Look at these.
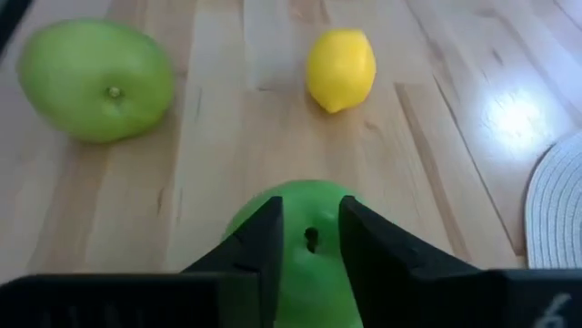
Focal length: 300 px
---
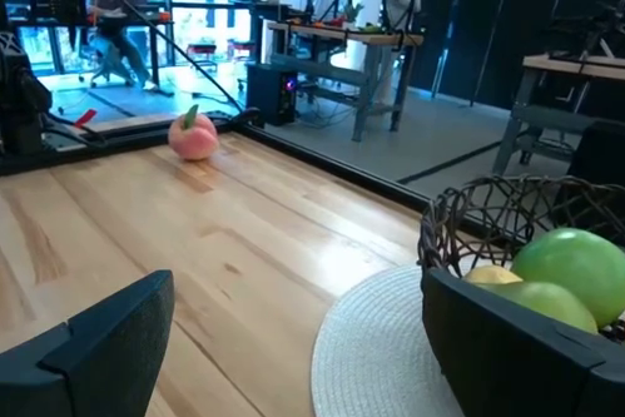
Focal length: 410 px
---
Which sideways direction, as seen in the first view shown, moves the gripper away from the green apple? right
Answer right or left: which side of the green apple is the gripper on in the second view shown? left
